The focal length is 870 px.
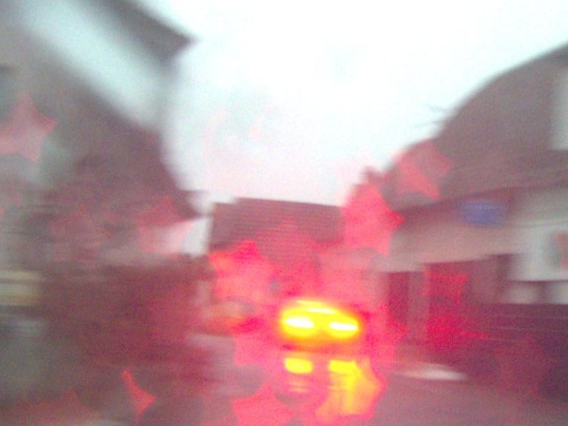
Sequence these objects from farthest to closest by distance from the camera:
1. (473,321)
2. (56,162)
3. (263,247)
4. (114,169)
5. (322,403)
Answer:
(263,247) → (473,321) → (114,169) → (56,162) → (322,403)

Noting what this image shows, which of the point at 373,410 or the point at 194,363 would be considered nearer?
the point at 373,410

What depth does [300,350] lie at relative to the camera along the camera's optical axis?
75.2ft

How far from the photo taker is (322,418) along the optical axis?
11.1 metres

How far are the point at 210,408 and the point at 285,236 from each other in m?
34.9

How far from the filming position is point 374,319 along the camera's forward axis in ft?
93.7

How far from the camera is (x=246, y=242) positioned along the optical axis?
45881 millimetres

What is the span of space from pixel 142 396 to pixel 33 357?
1669 mm

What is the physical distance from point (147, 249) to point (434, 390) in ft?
23.6

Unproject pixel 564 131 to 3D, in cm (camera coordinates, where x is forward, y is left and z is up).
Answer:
(1962, -631, 175)

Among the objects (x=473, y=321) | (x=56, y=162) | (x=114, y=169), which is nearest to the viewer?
(x=56, y=162)

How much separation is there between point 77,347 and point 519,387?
6.92m

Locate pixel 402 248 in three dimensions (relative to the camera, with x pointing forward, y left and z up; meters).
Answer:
(27.10, -3.71, -1.11)

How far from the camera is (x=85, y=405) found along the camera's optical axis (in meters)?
12.6

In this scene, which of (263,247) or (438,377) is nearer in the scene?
(438,377)

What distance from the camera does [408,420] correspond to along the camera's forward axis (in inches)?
428

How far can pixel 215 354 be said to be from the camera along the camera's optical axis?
1465 cm

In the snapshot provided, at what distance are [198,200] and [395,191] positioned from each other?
52.5 ft

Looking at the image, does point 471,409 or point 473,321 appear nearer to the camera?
point 471,409

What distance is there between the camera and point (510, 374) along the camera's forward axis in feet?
45.4

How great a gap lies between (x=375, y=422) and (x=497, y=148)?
47.7ft

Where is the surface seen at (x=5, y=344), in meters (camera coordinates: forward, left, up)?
(12.49, 3.98, -1.84)

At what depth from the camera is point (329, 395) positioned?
1337 cm
